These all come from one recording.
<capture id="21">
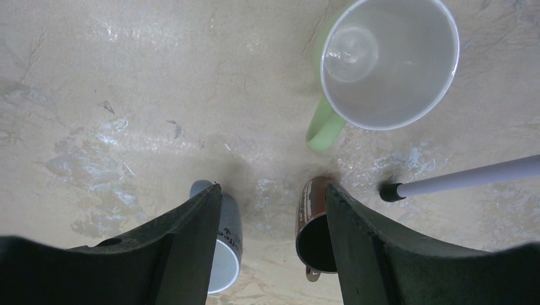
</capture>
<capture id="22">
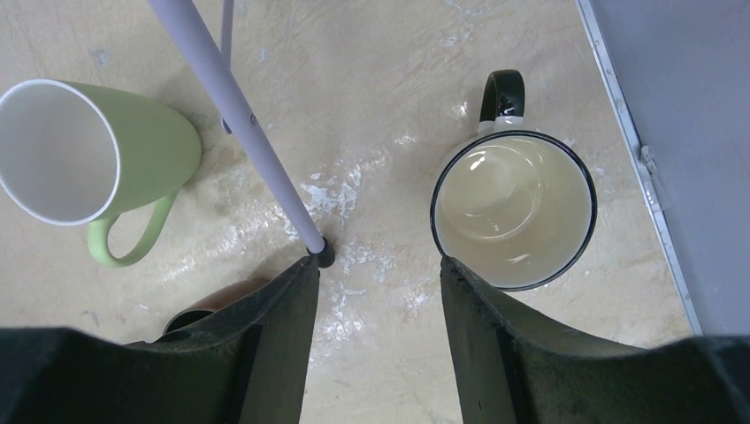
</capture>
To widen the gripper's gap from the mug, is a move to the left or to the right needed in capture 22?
right

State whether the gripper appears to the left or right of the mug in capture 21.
left

